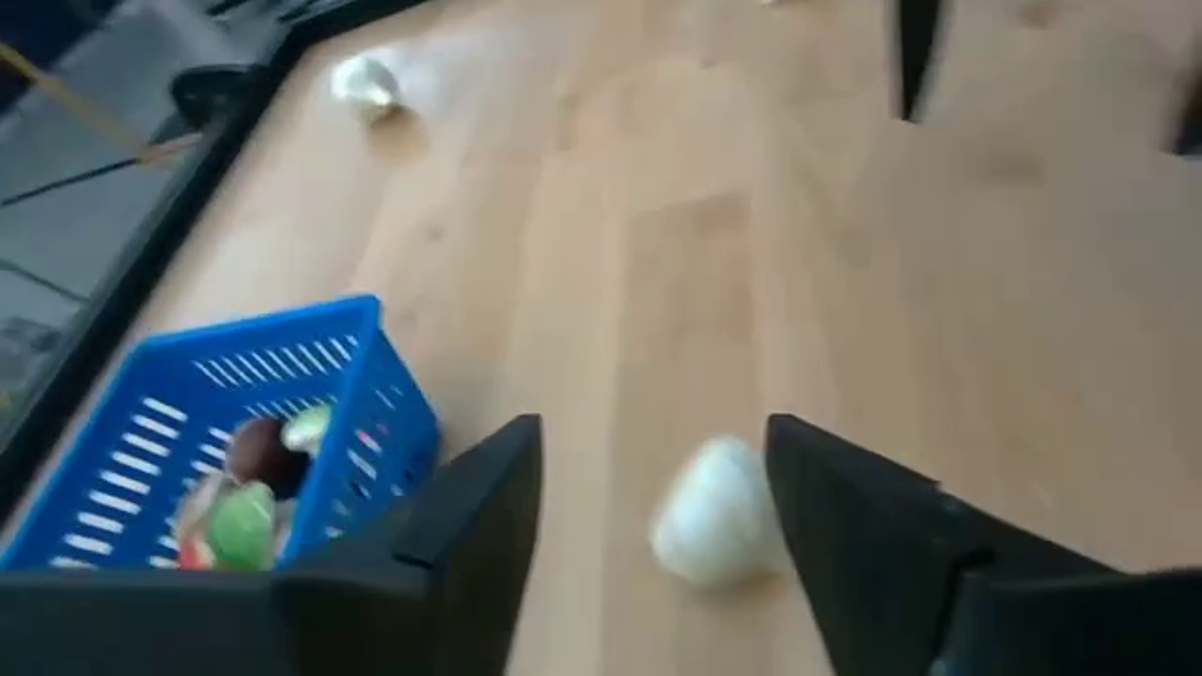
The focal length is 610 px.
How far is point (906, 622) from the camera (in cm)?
6.6
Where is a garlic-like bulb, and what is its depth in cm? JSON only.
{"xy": [365, 87], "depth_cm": 35.9}
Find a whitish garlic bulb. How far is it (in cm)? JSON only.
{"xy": [716, 528], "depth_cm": 14.1}
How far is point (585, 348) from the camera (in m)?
0.219
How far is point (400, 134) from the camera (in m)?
0.359
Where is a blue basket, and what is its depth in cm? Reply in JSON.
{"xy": [269, 365], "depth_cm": 21.3}
